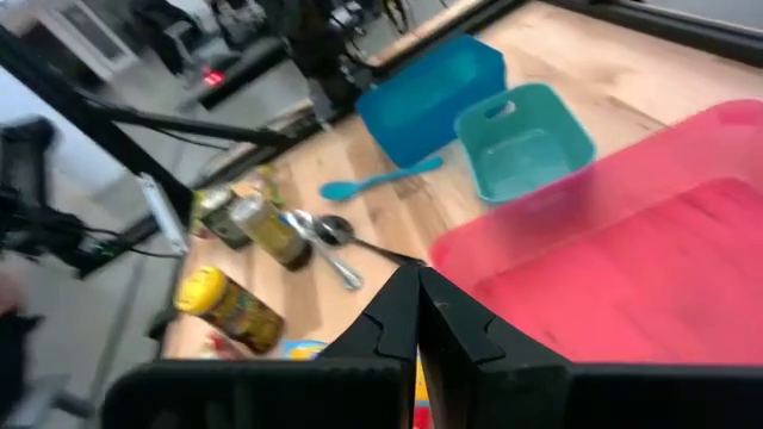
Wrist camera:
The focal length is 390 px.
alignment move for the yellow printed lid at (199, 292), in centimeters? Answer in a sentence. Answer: To point right at the yellow printed lid at (199, 292), I need to shift 17.9 centimetres left and 13.4 centimetres down.
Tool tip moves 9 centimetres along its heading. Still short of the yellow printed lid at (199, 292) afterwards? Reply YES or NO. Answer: YES.
